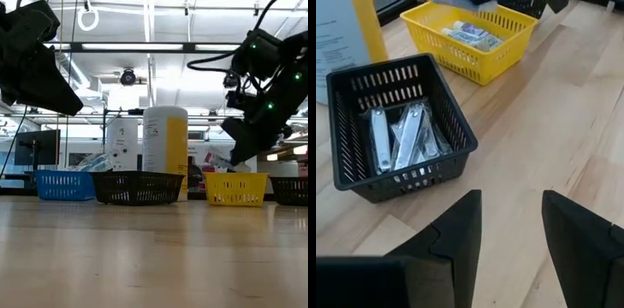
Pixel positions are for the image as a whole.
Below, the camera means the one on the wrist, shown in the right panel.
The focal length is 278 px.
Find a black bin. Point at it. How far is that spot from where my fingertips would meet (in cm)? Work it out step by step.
Where the fingertips would meet: pixel (514, 205), depth ≈ 11.0 cm
Black bin: pixel (350, 95), depth ≈ 30.2 cm
Ahead = object depth − fingertip depth = 30.2 − 11.0 = 19.2 cm
Right of the fingertips ≈ -16.1 cm
Down from the fingertips ≈ -8.6 cm
Total distance = √(ahead² + right² + down²) = √(19.2² + (-16.1)² + (-8.6)²) = 26.5 cm
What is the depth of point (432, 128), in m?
0.298
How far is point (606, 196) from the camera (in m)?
0.262
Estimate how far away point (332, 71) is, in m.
0.292
